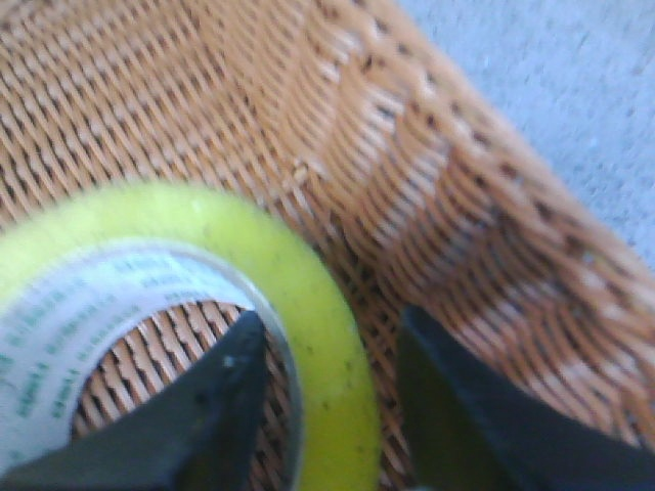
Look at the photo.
- spatial distance the spot at (606, 72) to the spot at (166, 356) (centimetres): 19.8
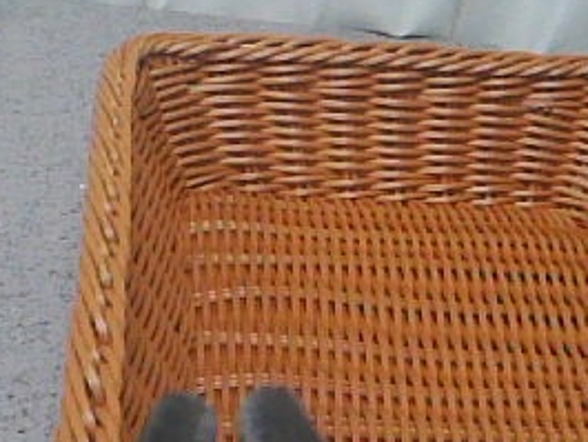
- spatial distance the spot at (555, 272) to the spot at (509, 25) (centimetres): 25.7
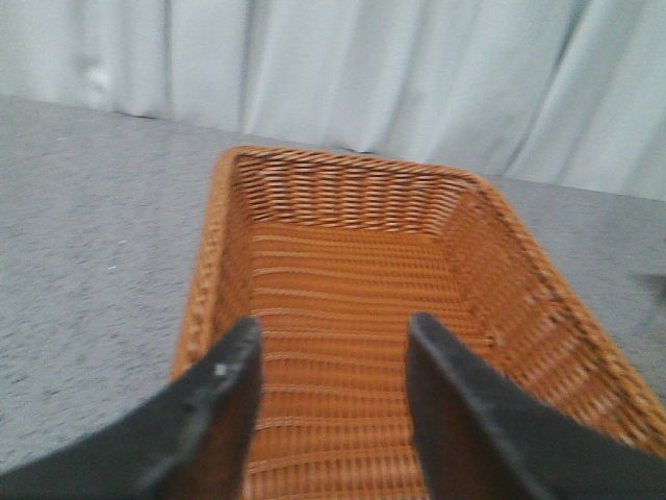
- spatial distance the spot at (491, 330) to the spot at (58, 110) (centimetres): 49.4
